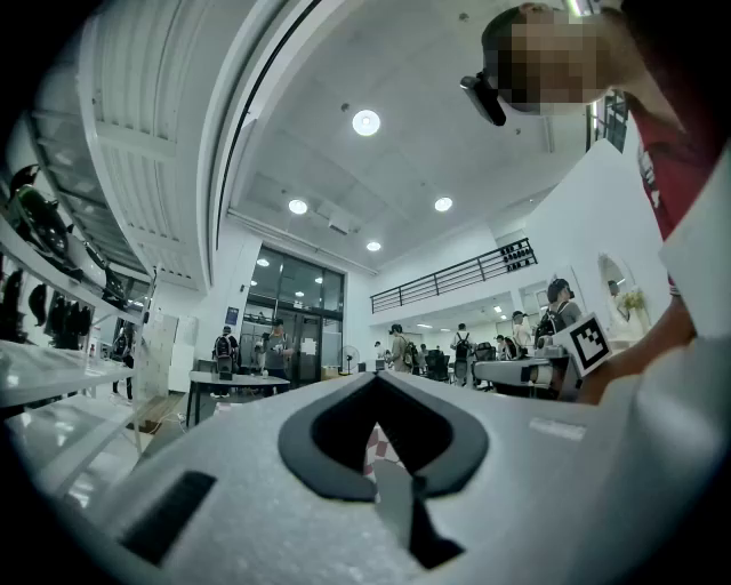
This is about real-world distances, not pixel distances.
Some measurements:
Measured point to point, point 408,224 and point 484,246 are 274 cm apart.
Relative to the camera, point 484,246 sits at a depth of 461 cm.
The real-world distance between point 328,221 and point 211,301 is approximately 414 cm.
The distance between the lens and point 511,281 is 375 cm.
Of point 217,256 and point 408,224, the one in front from the camera's view is point 217,256.
Measured in 3D, the distance from point 329,147 to point 511,281 is 585 cm.
